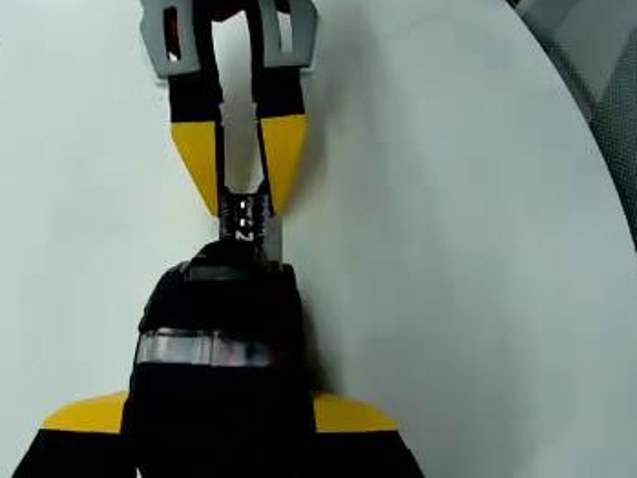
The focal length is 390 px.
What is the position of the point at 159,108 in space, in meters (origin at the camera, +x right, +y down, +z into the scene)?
(-0.100, -0.085, 0.224)

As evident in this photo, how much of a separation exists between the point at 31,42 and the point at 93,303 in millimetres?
291

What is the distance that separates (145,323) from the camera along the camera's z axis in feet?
0.280

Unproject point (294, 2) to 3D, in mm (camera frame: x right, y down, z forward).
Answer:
(-6, -107, 152)

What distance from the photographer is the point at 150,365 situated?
7.8 cm

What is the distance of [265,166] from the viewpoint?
178 mm

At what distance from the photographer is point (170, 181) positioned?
0.201m

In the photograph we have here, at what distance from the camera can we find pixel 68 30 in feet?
0.879

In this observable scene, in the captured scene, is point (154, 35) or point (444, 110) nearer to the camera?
point (154, 35)

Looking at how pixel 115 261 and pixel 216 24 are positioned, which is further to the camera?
pixel 216 24

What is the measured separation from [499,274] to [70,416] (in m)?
0.199

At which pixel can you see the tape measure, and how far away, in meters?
[216, 380], 0.080 meters

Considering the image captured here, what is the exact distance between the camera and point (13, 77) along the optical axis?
0.784ft

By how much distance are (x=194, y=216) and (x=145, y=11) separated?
0.108 meters

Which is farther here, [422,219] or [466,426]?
[422,219]

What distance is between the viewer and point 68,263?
175 millimetres

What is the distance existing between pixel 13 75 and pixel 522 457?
45.7 cm

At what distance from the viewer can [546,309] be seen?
0.185 metres
